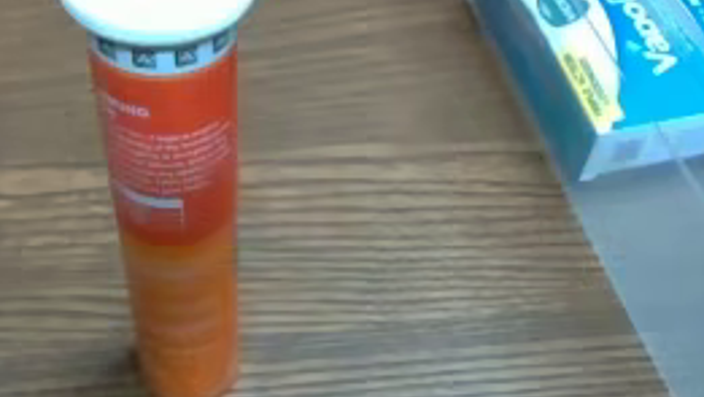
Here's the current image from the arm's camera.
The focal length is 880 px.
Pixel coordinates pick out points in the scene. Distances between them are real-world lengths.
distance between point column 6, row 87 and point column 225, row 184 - 6.8 inches
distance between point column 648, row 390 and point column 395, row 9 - 7.2 inches
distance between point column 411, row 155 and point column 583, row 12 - 3.0 inches
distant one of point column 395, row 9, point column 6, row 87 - point column 395, row 9
